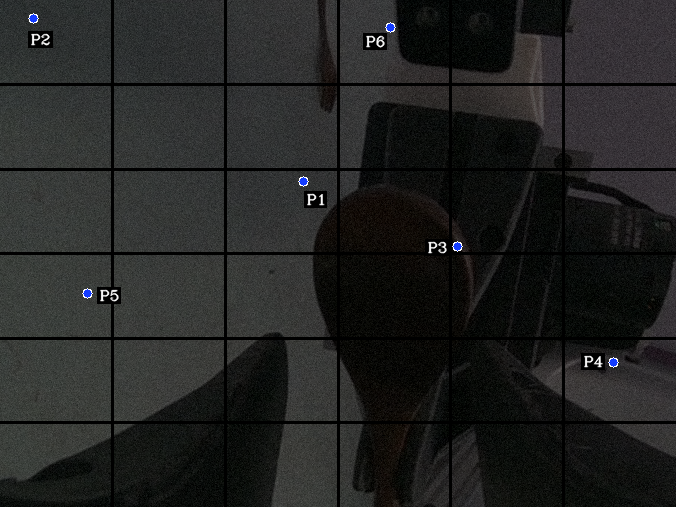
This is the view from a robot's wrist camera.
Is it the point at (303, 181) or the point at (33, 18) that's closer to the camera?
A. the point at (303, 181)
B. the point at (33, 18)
B.
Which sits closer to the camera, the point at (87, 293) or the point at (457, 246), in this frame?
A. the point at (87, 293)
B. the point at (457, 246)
B.
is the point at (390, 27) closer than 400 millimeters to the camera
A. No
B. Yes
A.
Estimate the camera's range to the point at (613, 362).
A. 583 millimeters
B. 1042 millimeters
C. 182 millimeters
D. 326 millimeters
D.
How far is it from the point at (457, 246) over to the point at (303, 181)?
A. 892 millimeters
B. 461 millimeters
B.
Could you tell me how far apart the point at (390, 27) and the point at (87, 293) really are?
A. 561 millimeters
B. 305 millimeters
A.
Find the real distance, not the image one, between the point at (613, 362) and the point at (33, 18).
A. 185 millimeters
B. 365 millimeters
B.
